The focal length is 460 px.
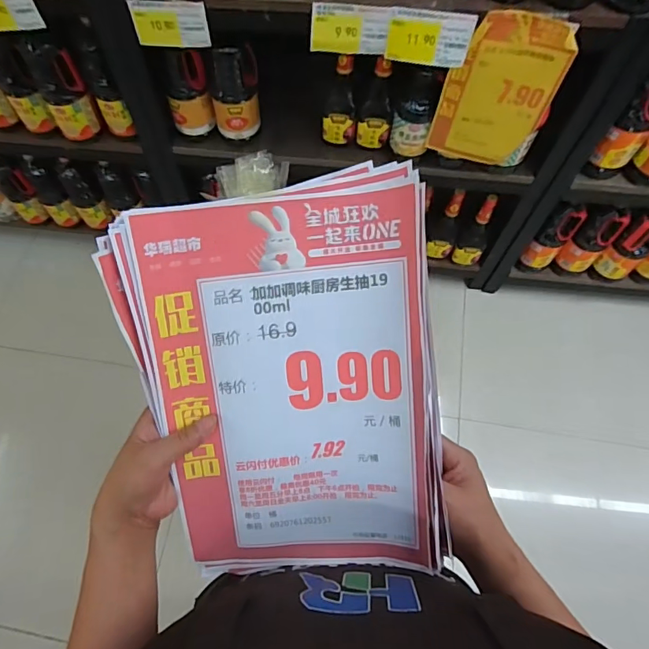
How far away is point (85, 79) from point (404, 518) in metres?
1.244

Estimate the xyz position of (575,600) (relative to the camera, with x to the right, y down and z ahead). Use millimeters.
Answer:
(749, 836, 1359)

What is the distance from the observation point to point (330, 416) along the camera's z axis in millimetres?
357

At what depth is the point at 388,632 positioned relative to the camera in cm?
24.7

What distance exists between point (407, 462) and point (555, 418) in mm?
1382

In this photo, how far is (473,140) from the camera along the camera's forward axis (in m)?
1.125

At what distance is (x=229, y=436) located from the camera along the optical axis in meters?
0.347

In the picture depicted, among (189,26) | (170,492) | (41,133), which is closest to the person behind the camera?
(170,492)

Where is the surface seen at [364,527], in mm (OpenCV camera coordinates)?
(32, 170, 368)

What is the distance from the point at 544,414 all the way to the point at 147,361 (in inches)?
59.57

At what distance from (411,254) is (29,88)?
4.023ft

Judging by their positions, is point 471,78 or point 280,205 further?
point 471,78

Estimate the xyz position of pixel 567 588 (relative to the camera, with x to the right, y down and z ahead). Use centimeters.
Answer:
(73.6, 80.8, 137.9)

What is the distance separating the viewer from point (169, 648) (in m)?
0.234

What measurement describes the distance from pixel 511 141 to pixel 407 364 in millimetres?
948

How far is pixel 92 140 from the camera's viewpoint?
1.256 m

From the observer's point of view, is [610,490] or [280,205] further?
[610,490]

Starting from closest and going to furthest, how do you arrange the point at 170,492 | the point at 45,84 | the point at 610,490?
the point at 170,492
the point at 45,84
the point at 610,490

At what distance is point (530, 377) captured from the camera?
61.61 inches

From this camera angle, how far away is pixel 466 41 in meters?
0.937

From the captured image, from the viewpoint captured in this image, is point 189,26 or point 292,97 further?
point 292,97

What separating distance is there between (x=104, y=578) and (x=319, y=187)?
335mm

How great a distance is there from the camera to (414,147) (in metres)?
1.181
